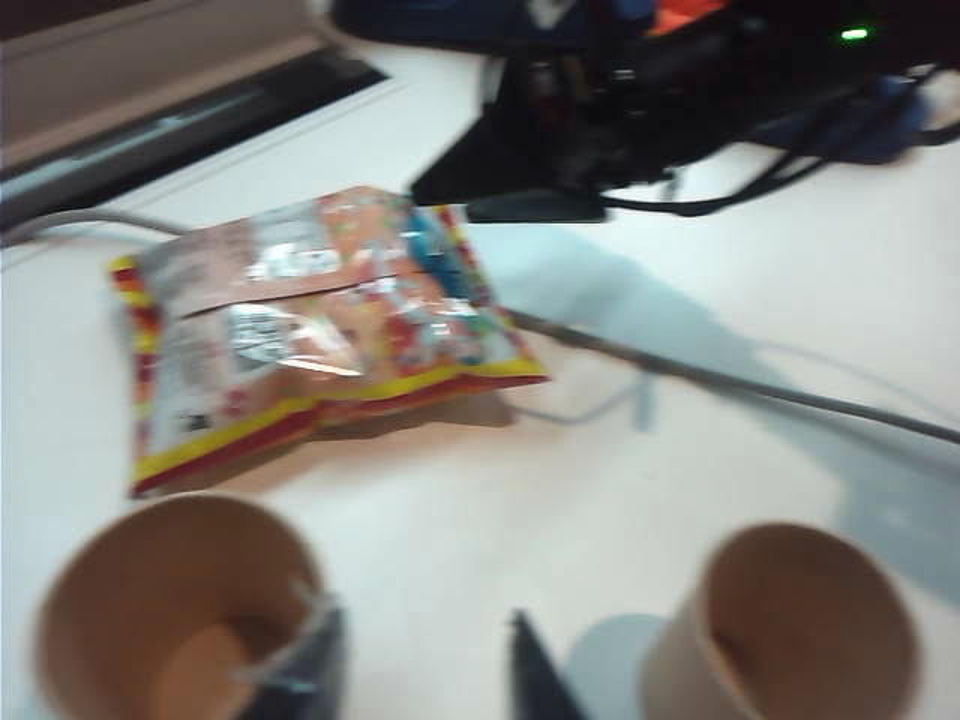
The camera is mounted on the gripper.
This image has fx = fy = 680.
- fingertip plane to the paper cup at (795, 630) (cm): 11.8
- lateral correction for the paper cup at (795, 630) (cm; positive means right): +12.5
